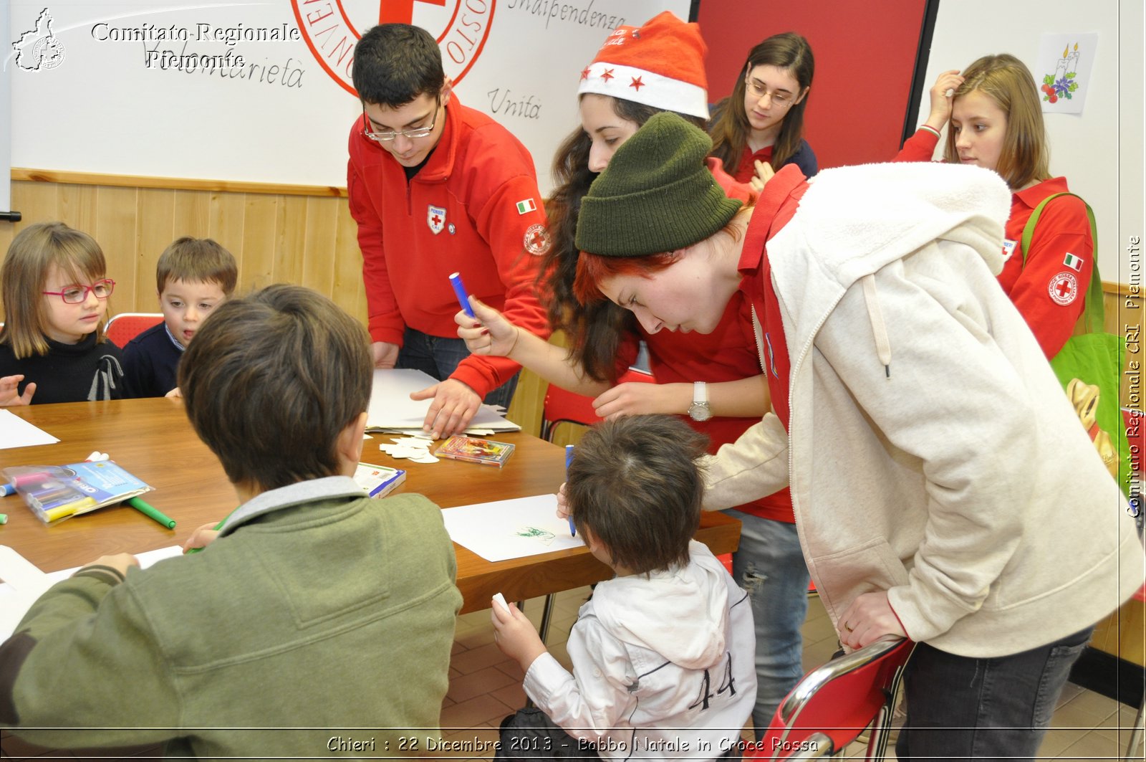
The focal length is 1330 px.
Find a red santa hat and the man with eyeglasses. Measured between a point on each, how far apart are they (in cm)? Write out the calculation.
Red santa hat: pixel (652, 67), depth ≈ 247.4 cm
Man with eyeglasses: pixel (439, 221), depth ≈ 292.3 cm
Gap in the image plane ≈ 49.9 cm
Depth gap = 292.3 − 247.4 = 44.9 cm
Total distance = √(gap in the image plane² + depth gap²) = √(49.9² + 44.9²) = 67.1 cm
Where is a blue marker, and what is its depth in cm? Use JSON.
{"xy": [566, 479], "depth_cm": 223.4}
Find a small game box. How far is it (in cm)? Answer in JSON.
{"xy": [475, 450], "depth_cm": 251.8}
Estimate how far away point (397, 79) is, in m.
2.62
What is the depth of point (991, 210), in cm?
180.9
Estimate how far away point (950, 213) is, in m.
1.78
